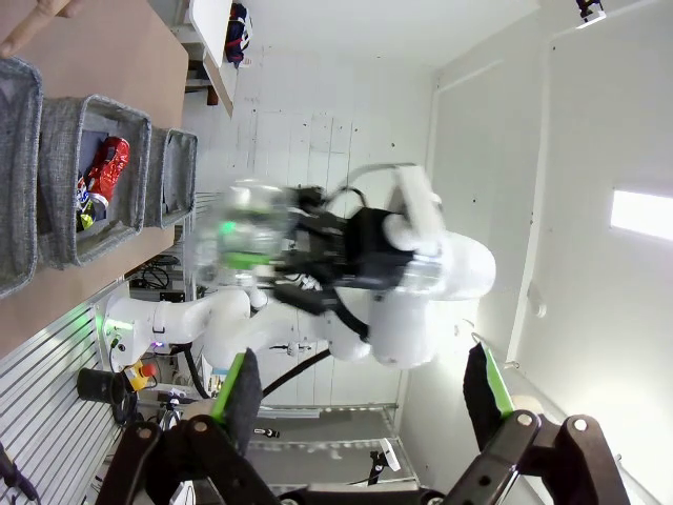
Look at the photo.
Tell me the distance from the camera to the surface at (299, 430). Reply in plain English.

4.10 meters, roughly.

Which is the more faraway one, the surface at (442, 147) or the surface at (244, 15)? Reply in plain English.

The more distant is the surface at (442, 147).

Which has more distance from the camera: the surface at (475, 178) or the surface at (434, 242)? Reply in plain English.

I think the surface at (475, 178).

